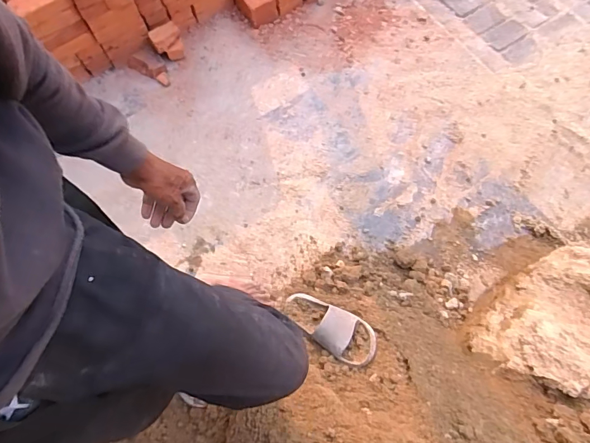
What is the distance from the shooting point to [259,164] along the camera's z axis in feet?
4.292

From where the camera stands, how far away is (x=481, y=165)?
128.0 centimetres

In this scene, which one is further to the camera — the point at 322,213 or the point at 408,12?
the point at 408,12

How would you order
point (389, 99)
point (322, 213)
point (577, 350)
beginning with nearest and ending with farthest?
point (577, 350), point (322, 213), point (389, 99)

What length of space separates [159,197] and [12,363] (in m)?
0.294

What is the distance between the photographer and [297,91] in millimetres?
1404

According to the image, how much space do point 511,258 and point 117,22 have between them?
1370mm

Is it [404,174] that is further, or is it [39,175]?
[404,174]

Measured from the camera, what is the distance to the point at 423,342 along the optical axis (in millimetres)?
969

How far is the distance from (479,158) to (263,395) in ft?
3.446

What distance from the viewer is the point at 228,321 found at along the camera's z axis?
49.0 cm

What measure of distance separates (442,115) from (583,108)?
0.450 metres

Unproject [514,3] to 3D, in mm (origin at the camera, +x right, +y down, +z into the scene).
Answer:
(813, -807, 1533)

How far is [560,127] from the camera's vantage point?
131.3 cm

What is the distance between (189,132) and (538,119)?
3.688 feet

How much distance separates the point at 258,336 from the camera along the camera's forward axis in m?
0.524

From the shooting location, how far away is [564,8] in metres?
1.514

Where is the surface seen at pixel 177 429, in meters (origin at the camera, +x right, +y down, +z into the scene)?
(-0.285, 0.504, 1.006)

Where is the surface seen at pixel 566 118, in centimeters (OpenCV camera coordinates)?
(86.7, -33.0, 132.5)

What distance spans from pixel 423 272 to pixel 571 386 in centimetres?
46.2

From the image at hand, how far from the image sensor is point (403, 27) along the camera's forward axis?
1.482m

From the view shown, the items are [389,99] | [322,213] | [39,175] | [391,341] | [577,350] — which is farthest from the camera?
[389,99]

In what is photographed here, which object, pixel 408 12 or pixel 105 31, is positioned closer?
pixel 105 31
